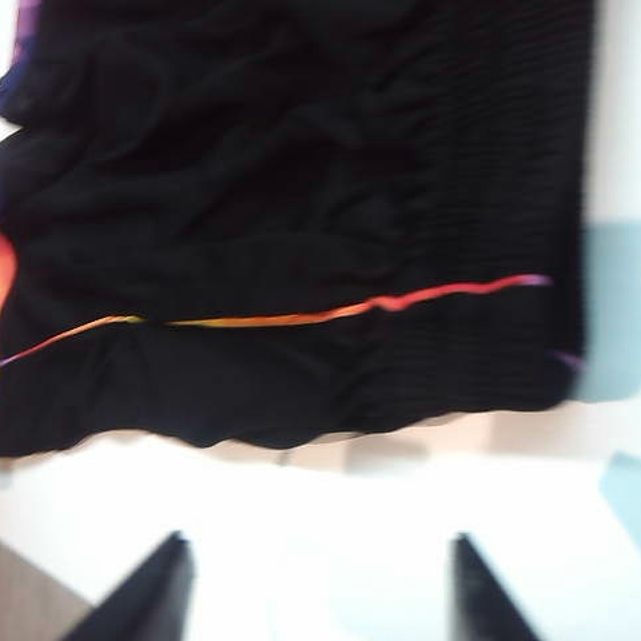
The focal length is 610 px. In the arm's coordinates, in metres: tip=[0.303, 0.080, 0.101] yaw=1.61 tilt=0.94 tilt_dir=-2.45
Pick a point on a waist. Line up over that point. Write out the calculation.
Waist: at (506, 200)
Spot straight below the gripper: (541, 502)
Error right in the image ≈ 0.007 m, after correcting for the viewing angle (in raw pixels, the point is left of the landing spot)
Error up in the image ≈ 0.070 m
Image right, in the arm's axes = (cos(yaw), sin(yaw)) = (cos(1.61), sin(1.61)) = (-0.039, 0.999)
Image up, in the arm's axes = (-sin(yaw), cos(yaw)) = (-0.999, -0.039)
Move = error right × image right + error up × image up = 0.007 × (-0.039, 0.999) + 0.070 × (-0.999, -0.039) = (-0.070, 0.004) m
New position = tip + move = (0.303, 0.080) + (-0.070, 0.004) = (0.233, 0.084) m
Length of the move = √((-0.070)² + 0.004²) = 0.070 m
Already lined up (within 0.02 m)? 0.070 ≥ 0.02, so no
